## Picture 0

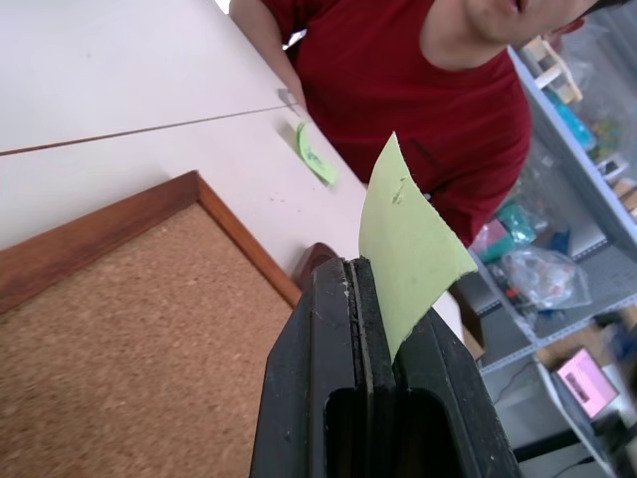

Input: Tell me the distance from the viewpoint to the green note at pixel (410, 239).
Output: 7.0 centimeters
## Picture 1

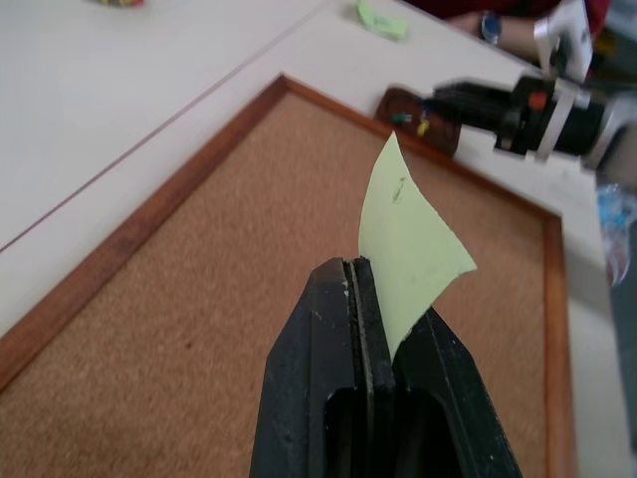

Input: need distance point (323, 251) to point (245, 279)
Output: 5.6 centimeters
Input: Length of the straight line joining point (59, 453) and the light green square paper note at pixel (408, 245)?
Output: 17.1 centimeters
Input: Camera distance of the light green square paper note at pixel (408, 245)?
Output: 7.1 centimeters
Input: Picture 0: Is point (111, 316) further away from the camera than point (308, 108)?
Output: no
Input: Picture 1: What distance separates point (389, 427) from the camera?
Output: 6.0 centimeters
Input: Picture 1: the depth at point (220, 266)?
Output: 23.0 centimeters
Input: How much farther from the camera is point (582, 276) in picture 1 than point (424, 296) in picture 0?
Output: 27.0 centimeters
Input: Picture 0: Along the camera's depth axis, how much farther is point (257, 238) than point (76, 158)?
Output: 8.9 centimeters
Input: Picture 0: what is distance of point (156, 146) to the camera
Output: 24.6 centimeters
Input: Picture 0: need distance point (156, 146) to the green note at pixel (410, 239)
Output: 22.0 centimeters
